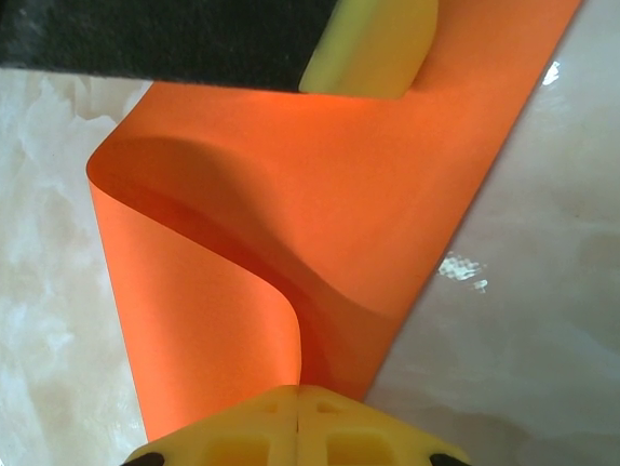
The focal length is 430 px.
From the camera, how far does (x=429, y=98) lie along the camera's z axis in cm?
9.0

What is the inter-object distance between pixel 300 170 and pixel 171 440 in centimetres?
6.4

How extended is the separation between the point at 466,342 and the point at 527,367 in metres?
0.012

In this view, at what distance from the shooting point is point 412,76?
0.283ft

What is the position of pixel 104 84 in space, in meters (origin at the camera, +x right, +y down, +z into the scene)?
(-0.072, -0.052, 0.147)

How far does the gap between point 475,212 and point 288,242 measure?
42mm

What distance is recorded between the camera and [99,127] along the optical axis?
146 mm

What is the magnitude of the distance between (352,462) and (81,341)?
0.111 m

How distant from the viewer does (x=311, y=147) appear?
0.102 metres

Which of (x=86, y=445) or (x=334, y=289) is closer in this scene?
(x=334, y=289)

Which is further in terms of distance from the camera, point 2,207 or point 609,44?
point 2,207

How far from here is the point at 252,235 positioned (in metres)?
0.108

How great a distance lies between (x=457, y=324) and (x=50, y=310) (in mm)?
141

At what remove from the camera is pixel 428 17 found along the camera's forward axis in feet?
0.239

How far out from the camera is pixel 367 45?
0.062m

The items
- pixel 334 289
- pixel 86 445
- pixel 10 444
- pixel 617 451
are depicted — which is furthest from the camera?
pixel 10 444

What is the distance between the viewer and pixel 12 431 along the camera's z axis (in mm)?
156

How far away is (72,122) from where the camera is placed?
0.506 feet

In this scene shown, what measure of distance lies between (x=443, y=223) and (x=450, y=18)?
41 millimetres

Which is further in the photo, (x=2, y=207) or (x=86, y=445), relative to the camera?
(x=2, y=207)

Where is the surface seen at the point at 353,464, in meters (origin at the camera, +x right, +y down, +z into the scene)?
(0.007, 0.039, 0.071)

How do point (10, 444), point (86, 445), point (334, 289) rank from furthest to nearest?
point (10, 444), point (86, 445), point (334, 289)

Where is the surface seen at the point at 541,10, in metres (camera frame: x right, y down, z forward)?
(0.044, -0.042, 0.083)
